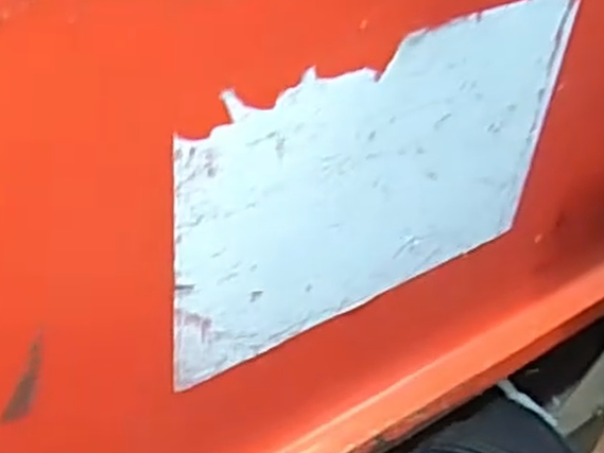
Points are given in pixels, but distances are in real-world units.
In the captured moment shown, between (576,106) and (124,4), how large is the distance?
1.596 ft

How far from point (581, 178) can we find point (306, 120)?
40.2 centimetres

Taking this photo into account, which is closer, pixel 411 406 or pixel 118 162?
pixel 118 162

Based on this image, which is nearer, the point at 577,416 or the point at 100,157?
the point at 100,157

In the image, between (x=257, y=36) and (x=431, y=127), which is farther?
(x=431, y=127)

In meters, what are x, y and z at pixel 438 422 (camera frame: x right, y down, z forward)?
(0.094, 0.134, 0.580)

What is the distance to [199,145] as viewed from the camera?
1.061 ft

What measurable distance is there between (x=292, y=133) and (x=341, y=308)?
0.14 m

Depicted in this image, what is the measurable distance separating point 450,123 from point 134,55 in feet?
0.66

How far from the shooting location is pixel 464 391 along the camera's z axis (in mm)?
572

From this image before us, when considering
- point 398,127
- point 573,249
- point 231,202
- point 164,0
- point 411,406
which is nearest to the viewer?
point 164,0

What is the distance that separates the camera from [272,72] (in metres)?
0.33

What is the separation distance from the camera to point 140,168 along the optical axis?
312 millimetres

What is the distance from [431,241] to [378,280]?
1.61 inches

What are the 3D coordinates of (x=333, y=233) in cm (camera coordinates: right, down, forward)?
(1.6, 0.3, 42.0)

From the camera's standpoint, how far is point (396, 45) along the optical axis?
1.184 ft

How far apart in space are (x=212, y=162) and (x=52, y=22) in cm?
10.0

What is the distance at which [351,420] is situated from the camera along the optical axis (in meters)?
0.54

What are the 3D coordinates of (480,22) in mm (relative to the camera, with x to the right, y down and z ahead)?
(87, -100, 390)

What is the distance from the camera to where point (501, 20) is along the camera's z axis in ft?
1.31

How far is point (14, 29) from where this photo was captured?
245 mm

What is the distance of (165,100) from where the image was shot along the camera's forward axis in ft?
0.98

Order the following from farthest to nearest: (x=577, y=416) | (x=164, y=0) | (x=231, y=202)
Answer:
(x=577, y=416) > (x=231, y=202) > (x=164, y=0)
